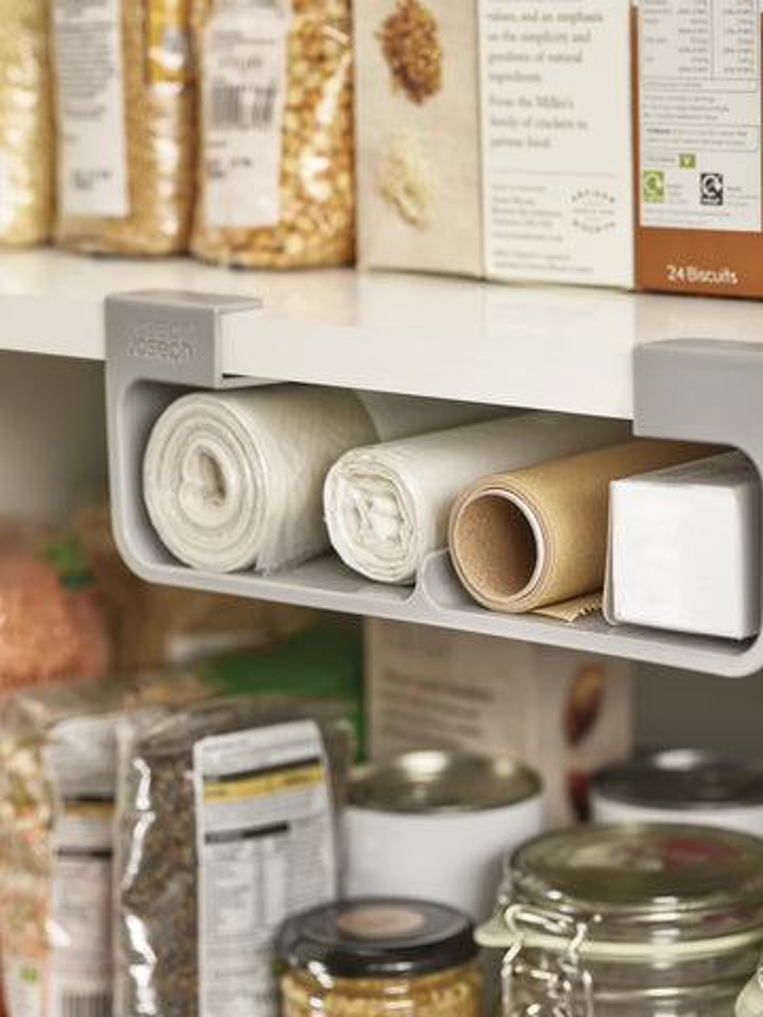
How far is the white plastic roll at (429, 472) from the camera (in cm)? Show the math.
Endpoints: (362, 576), (600, 418)
Actual size ≈ 8.9 cm
Size in pixels = √((600 − 362)² + (576 − 418)²) = 286 px
Focal length ≈ 4050 px
Distance = focal length × actual size / size in pixels = 4050 × 8.9 / 286 = 126.0 cm
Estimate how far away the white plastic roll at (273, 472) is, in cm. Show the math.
Endpoints: (148, 437), (491, 417)
Actual size ≈ 11.0 cm
Size in pixels = √((491 − 148)² + (437 − 417)²) = 344 px
Distance = focal length × actual size / size in pixels = 4050 × 11.0 / 344 = 129.5 cm
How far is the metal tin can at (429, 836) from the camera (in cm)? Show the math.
Endpoints: (341, 826), (542, 825)
Actual size ≈ 7.0 cm
Size in pixels = √((542 − 341)² + (826 − 825)²) = 201 px
Distance = focal length × actual size / size in pixels = 4050 × 7.0 / 201 = 141.0 cm
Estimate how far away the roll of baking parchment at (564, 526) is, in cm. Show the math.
Endpoints: (449, 520), (724, 451)
Actual size ≈ 8.6 cm
Size in pixels = √((724 − 449)² + (520 − 451)²) = 284 px
Distance = focal length × actual size / size in pixels = 4050 × 8.6 / 284 = 122.6 cm
